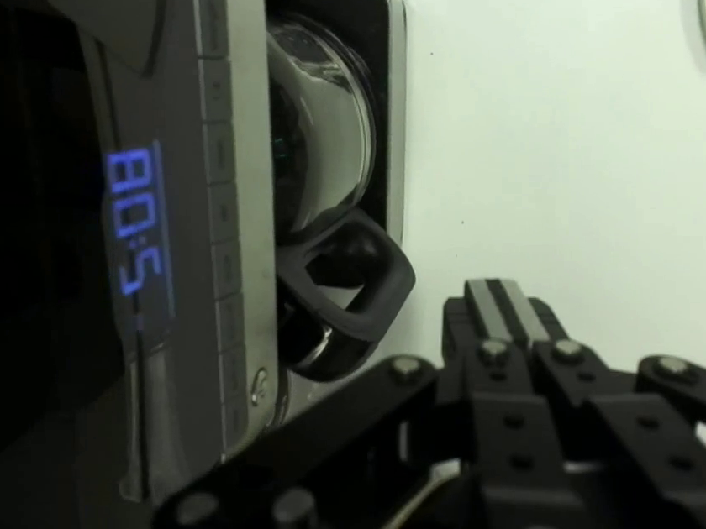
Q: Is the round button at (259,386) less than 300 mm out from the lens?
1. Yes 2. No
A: 1
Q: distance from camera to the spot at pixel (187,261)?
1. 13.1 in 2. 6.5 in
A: 2
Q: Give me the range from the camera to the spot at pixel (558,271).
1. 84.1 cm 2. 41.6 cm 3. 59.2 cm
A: 2
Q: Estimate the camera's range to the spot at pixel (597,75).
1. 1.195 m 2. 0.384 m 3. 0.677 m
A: 2
